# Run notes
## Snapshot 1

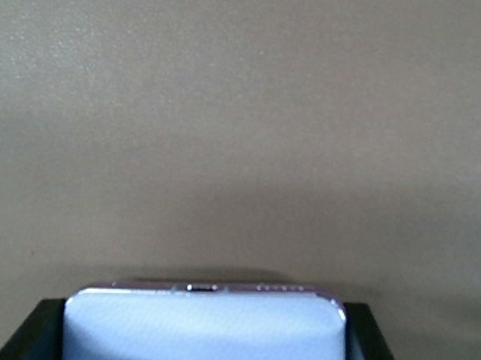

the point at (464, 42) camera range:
0.158 m
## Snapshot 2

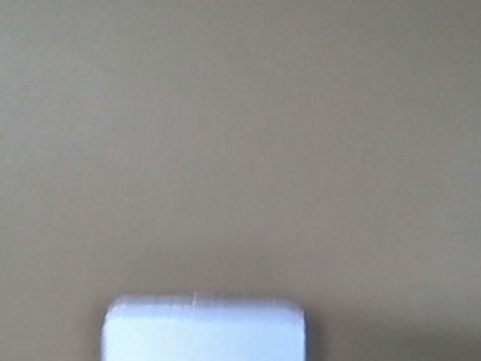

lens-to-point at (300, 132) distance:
0.272 m
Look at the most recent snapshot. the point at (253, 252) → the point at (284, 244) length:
0.012 m
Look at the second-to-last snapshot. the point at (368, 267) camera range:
0.165 m
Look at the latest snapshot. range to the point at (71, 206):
0.271 m
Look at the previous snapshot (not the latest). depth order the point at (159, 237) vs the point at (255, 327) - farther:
The point at (159, 237)
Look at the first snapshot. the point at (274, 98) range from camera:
0.163 m
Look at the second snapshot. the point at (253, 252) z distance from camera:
0.270 m
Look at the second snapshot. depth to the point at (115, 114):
0.272 m
